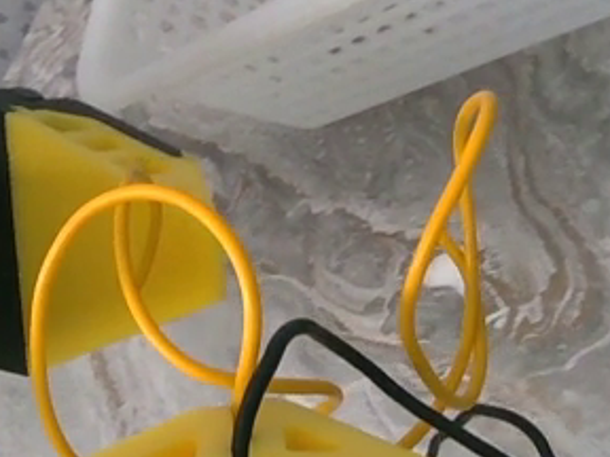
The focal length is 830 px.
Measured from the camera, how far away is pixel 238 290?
0.377 metres

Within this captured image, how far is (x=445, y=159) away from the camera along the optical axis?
0.325m

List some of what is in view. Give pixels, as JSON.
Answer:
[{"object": "black cable", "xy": [274, 364]}]

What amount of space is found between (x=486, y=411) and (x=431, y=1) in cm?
12.8

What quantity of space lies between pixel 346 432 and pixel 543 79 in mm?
248

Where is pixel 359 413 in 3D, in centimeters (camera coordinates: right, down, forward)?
(1.8, 6.5, 30.7)

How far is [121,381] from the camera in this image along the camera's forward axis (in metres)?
0.408

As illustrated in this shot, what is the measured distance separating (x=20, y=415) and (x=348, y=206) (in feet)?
0.774

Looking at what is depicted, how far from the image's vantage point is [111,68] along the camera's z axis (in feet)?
1.071

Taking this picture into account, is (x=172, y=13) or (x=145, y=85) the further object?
(x=172, y=13)

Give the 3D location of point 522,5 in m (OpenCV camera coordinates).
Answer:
(0.071, -0.074, 0.274)

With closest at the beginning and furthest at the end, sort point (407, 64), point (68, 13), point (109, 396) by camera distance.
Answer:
point (407, 64) → point (109, 396) → point (68, 13)

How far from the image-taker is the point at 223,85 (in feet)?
1.024

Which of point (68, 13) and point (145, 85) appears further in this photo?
point (68, 13)

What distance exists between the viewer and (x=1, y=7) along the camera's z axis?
0.742 meters

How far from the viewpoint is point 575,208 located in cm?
27.9

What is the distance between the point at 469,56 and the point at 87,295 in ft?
0.638

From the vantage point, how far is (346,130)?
369 mm
